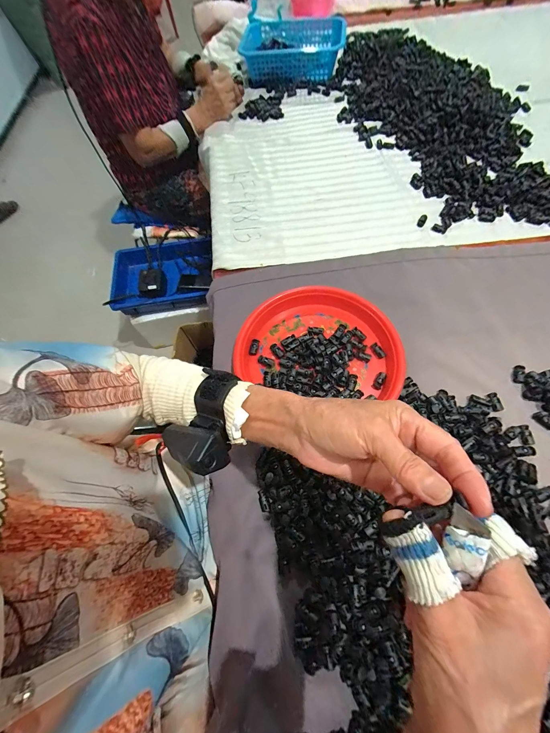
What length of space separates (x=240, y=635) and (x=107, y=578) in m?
0.16

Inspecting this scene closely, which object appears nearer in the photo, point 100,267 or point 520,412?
point 520,412

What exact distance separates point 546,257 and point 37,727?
831 millimetres

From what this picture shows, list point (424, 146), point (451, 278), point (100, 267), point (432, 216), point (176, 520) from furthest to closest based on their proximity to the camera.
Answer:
point (100, 267)
point (424, 146)
point (432, 216)
point (451, 278)
point (176, 520)

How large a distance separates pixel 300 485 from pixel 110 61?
0.90 metres

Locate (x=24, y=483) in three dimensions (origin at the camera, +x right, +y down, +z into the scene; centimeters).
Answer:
(-16.9, 7.9, 18.5)

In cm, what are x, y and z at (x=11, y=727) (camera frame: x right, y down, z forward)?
(-13.4, 18.3, 13.9)

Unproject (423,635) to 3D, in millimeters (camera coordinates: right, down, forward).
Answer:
(74, 133, 136)

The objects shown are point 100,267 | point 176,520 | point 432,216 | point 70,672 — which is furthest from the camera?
point 100,267

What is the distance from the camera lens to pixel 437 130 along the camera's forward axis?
0.65 m

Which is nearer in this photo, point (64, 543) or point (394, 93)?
point (64, 543)

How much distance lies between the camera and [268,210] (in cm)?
61.2

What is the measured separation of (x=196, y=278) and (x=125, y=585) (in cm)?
79.7

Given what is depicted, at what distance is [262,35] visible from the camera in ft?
2.86

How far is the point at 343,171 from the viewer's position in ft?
2.14

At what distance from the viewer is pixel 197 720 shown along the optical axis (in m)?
0.27

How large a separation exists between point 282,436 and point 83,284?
6.203 feet

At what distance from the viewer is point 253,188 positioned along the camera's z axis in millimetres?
639

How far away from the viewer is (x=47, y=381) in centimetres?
20.9

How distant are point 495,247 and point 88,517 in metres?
0.73

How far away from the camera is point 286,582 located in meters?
0.33

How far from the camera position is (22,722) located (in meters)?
0.14

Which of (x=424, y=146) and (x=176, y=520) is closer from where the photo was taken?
(x=176, y=520)
